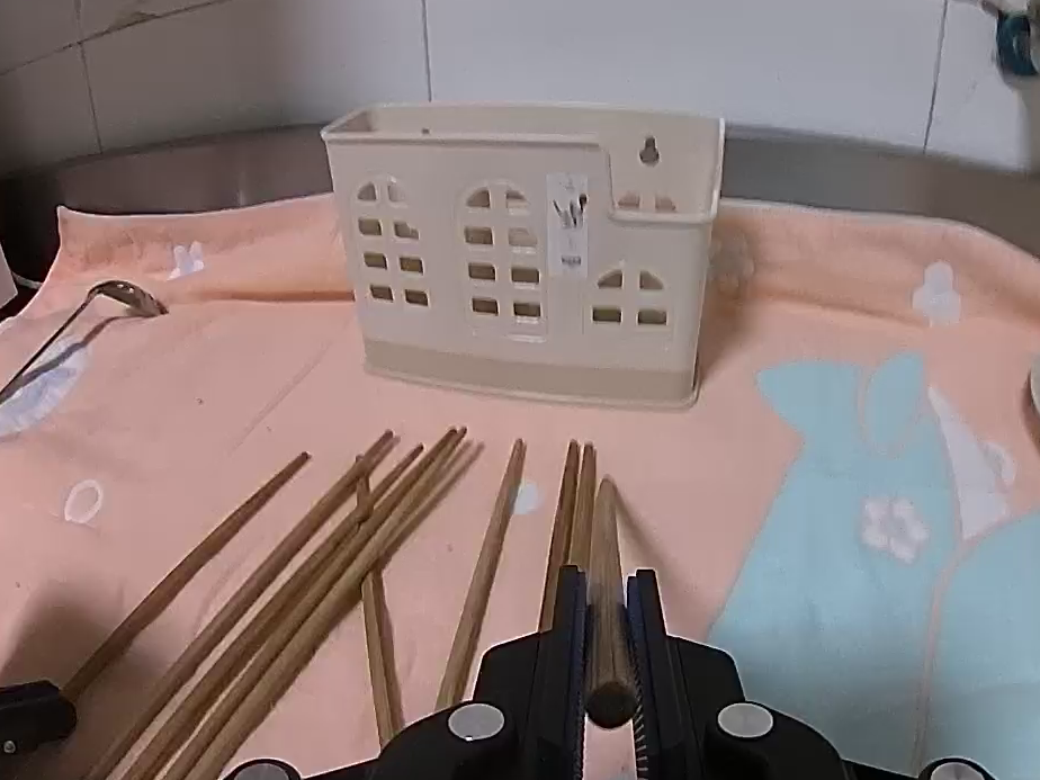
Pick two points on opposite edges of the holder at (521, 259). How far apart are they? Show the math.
Actual size ≈ 15.5 cm
Opposite edges: (502, 393), (527, 106)
Apparent size = √((527 − 502)² + (393 − 106)²) = 288 px
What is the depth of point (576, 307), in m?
0.334
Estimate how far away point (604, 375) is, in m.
0.357
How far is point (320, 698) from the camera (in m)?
0.225
